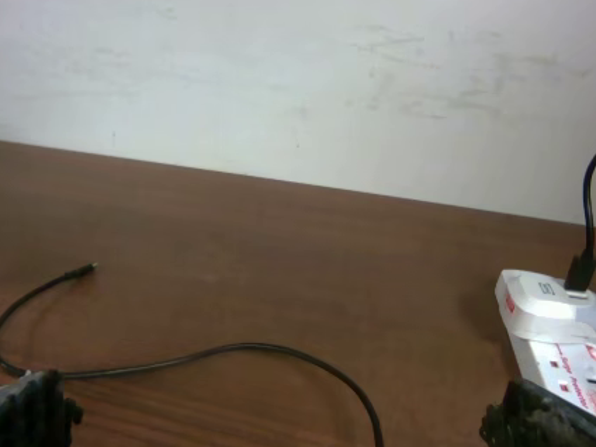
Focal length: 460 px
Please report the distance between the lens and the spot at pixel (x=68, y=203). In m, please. Maybe 0.527 m.
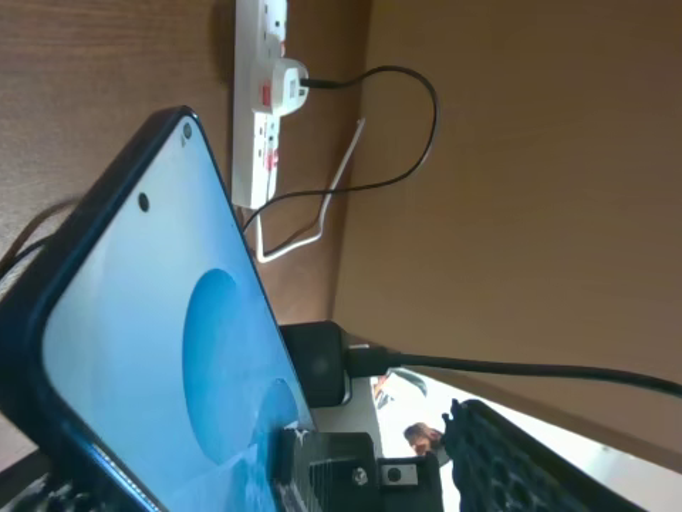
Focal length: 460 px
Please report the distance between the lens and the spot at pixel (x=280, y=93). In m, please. Maybe 0.411 m.
